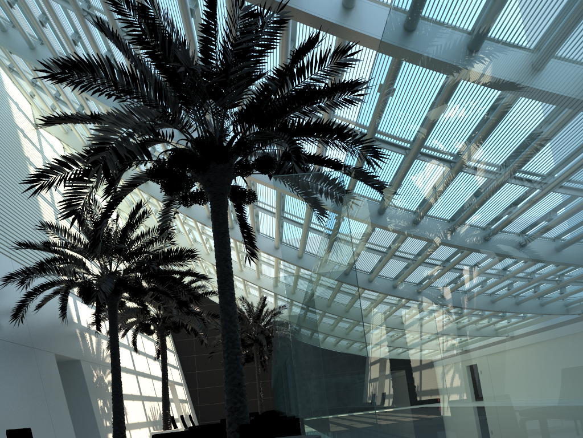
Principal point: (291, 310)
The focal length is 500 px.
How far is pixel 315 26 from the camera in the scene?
730cm

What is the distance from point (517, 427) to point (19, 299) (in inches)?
548

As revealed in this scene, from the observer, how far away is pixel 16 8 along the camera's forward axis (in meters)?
12.8

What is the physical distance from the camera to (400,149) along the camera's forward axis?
7.21ft

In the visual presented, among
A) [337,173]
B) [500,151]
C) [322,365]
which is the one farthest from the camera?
[337,173]

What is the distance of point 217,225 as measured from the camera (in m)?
7.01

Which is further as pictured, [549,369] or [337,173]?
[337,173]

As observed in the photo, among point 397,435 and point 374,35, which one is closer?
point 397,435

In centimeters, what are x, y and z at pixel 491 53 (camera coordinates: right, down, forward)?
(54, -69, 134)

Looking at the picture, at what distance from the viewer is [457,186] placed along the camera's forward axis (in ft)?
5.37

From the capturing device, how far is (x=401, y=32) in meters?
2.04

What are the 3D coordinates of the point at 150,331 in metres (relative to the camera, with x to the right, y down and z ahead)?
(-5.16, 0.73, 18.11)

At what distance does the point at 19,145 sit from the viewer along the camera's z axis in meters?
17.0

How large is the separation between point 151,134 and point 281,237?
181 inches

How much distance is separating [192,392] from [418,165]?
118ft

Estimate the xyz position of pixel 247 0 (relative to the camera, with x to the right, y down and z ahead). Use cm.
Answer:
(-65, -460, 736)

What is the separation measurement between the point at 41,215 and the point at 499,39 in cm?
1818

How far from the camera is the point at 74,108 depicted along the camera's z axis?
1632cm

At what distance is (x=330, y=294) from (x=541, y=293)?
7.36 ft

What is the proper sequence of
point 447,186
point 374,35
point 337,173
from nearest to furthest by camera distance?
point 447,186
point 337,173
point 374,35

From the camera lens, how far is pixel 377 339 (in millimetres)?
3009

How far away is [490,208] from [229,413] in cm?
549
